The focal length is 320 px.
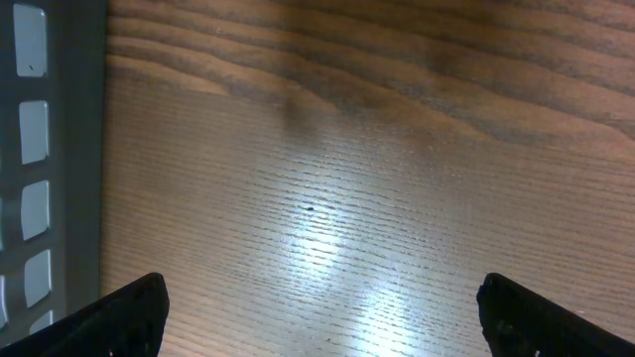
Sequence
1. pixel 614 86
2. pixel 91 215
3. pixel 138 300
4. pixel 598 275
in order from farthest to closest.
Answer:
pixel 91 215
pixel 598 275
pixel 614 86
pixel 138 300

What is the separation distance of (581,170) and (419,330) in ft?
0.402

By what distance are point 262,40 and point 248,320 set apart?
0.550ft

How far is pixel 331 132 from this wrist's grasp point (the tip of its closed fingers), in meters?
0.095

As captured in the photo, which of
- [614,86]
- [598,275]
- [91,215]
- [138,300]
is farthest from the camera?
[91,215]

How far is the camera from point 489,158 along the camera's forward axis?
0.162m

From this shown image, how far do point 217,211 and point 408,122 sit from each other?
0.119m

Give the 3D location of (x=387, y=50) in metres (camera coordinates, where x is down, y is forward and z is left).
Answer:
(-0.063, 0.157, -0.033)

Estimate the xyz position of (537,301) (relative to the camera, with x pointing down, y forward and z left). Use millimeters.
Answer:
(28, 74, -50)

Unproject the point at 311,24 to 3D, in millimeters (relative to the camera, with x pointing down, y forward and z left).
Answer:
(-77, 159, 4)

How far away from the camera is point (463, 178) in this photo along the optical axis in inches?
6.55

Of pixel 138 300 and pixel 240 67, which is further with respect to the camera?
pixel 240 67

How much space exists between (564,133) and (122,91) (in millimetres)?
233

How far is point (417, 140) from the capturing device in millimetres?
165

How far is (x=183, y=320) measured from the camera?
21.3cm

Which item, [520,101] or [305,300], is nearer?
[520,101]

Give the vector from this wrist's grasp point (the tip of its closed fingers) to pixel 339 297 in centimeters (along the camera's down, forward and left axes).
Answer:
(3.7, 9.7, -1.3)

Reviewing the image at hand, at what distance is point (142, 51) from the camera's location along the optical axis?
174 mm

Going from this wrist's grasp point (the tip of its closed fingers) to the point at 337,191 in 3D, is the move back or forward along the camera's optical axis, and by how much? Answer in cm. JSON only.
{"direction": "forward", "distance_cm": 8.2}

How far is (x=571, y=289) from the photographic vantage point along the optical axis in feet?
0.565

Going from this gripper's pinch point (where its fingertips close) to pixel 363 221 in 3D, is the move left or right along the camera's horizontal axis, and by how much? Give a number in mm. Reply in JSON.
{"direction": "right", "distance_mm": 26}

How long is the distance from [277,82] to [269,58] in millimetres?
13

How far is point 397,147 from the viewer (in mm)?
168

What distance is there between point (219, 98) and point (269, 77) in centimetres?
3.0

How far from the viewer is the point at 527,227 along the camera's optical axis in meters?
0.168

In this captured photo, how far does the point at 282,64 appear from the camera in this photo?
0.543 feet

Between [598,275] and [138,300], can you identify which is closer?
[138,300]
